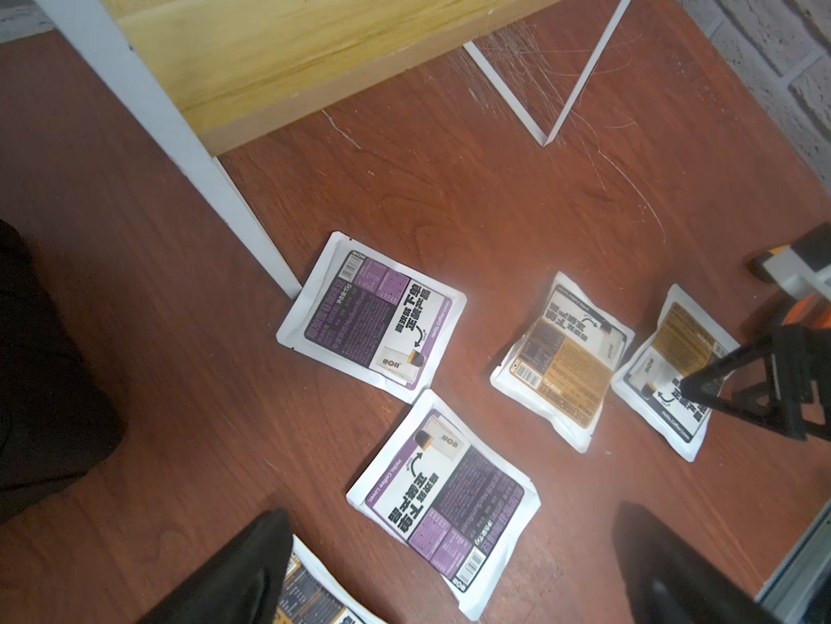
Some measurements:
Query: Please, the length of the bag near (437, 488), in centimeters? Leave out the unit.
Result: 12.1
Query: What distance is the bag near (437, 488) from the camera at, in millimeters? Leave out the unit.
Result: 258
